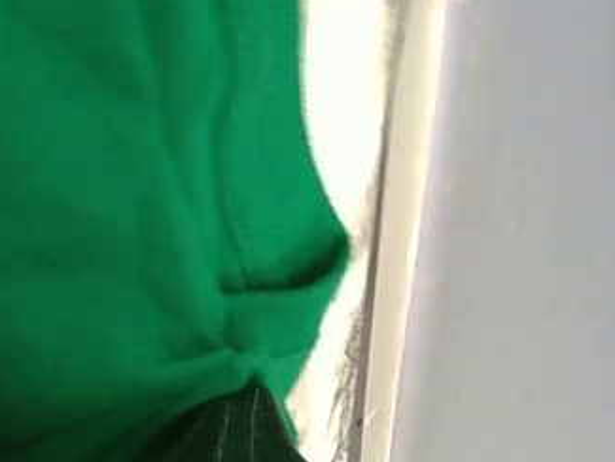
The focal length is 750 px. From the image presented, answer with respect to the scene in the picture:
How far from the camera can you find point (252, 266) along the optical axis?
0.144 metres

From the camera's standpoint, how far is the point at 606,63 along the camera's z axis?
0.600 feet

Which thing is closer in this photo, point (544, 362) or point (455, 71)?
point (455, 71)

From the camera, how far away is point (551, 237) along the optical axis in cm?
20.9

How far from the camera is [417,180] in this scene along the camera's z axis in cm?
21.3

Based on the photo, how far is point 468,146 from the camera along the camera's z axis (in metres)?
0.212

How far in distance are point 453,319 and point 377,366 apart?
2.9cm

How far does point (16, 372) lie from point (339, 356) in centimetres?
12.4

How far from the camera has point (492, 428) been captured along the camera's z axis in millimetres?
249

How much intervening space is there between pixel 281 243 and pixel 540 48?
89 millimetres

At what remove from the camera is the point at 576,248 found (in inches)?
8.09

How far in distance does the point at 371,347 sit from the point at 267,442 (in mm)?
122

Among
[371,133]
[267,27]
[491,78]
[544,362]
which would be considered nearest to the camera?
[267,27]

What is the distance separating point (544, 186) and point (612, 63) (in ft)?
0.119

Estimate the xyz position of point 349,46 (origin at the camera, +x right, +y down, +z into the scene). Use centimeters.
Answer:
(0.9, -3.8, 16.0)

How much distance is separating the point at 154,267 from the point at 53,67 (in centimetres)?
3.5

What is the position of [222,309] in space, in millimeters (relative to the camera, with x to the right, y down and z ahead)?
(-16, 15, 136)

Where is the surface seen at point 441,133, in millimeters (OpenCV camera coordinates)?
(37, -26, 210)

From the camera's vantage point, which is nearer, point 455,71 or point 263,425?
point 263,425

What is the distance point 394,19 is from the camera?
17.4cm

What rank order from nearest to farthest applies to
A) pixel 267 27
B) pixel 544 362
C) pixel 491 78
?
1. pixel 267 27
2. pixel 491 78
3. pixel 544 362

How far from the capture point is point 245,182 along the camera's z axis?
0.451 ft

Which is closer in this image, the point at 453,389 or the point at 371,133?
the point at 371,133
